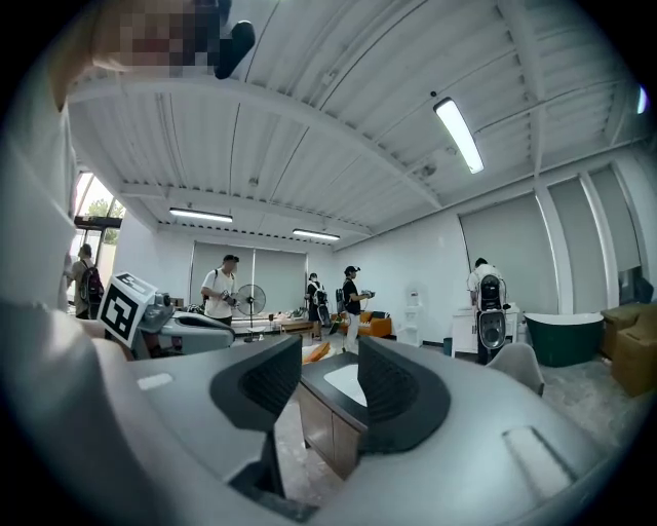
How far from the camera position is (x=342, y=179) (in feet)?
6.85

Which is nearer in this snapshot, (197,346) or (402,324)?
(197,346)

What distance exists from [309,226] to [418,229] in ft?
8.33

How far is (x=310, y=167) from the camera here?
72.50 inches

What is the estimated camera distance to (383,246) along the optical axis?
3759 millimetres

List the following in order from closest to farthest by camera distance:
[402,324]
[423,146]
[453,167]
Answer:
[423,146] → [453,167] → [402,324]

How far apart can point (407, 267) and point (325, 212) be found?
2.10 metres

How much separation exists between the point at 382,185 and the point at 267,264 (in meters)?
3.60

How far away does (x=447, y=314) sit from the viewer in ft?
7.80

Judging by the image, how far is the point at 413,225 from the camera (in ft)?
10.20

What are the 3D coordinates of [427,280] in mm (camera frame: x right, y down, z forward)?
(1920, 407, 2774)

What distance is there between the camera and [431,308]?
8.663 ft

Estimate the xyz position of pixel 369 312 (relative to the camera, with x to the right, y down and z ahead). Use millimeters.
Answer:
(972, 1329, 3761)

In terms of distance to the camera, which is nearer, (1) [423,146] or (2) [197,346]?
(2) [197,346]

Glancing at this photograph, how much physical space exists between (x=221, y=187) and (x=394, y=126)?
2.51m

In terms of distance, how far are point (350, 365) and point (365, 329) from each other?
2.55 m

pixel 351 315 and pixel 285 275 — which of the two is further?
pixel 285 275

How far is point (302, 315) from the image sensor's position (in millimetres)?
4369

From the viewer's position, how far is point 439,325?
2.46 meters

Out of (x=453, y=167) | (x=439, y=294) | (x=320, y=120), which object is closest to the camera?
(x=320, y=120)

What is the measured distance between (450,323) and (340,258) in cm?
359.6

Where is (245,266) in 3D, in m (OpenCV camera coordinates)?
(-2.362, 0.170, 3.999)

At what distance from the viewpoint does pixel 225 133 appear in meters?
1.15
